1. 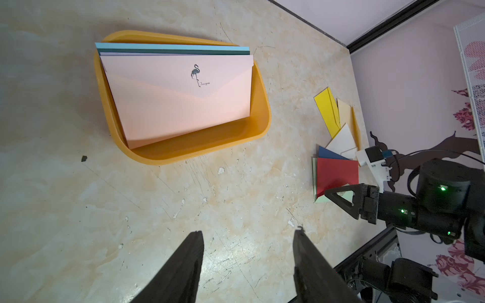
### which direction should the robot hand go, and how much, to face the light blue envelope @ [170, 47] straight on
98 mm to the left; 95 mm up.

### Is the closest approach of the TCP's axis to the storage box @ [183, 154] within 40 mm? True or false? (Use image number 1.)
False.

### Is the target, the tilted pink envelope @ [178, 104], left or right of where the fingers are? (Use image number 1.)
Left.

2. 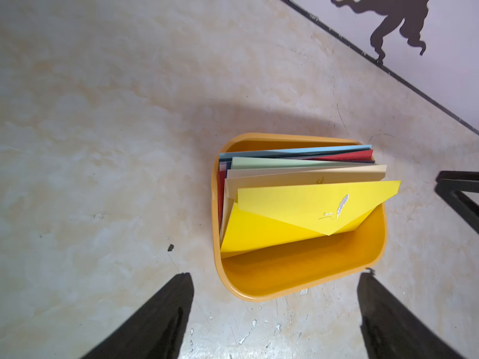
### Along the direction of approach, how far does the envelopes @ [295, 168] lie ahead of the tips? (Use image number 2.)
131 mm.

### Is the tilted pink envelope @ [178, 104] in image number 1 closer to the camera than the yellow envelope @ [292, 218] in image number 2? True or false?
False.

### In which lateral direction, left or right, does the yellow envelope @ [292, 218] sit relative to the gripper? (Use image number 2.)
Right.

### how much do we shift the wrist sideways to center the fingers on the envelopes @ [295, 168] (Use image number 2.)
27 mm to the right.

